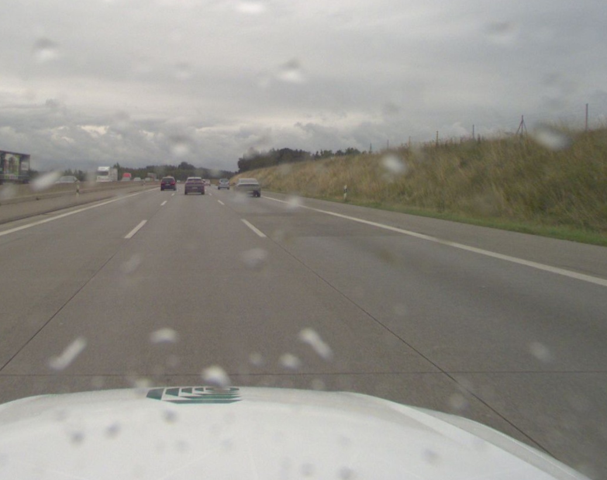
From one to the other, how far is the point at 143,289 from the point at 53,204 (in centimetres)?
2392

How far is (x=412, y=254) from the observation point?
11.6 metres

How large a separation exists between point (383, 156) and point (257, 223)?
3305 centimetres

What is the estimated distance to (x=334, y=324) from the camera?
6.05m

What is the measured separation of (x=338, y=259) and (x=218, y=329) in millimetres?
5045

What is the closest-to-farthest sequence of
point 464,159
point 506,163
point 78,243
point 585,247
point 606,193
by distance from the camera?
point 78,243 → point 585,247 → point 606,193 → point 506,163 → point 464,159

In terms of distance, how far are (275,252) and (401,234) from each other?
4.81 meters

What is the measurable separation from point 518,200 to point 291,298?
19.4m

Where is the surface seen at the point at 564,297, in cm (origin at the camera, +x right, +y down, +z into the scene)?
(306, 64, 795)

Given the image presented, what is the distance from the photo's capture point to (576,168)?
76.5ft

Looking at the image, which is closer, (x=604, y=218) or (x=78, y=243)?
(x=78, y=243)

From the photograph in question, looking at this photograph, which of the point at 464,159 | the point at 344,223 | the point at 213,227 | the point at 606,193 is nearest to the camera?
the point at 213,227

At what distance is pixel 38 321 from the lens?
5.67 meters

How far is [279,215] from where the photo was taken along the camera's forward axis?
2221 centimetres

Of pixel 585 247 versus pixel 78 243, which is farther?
pixel 585 247

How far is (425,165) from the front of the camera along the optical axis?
38700mm

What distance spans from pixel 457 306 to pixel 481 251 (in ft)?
17.4

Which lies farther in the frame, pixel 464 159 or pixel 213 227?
pixel 464 159

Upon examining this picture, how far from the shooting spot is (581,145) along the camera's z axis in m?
25.5

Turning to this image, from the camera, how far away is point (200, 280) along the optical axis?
8367 millimetres

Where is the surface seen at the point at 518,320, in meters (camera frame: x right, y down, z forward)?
(2.13, 0.78, 6.64)

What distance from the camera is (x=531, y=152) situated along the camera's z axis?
28373 mm

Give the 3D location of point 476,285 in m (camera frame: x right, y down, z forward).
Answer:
(2.24, 0.57, 8.61)
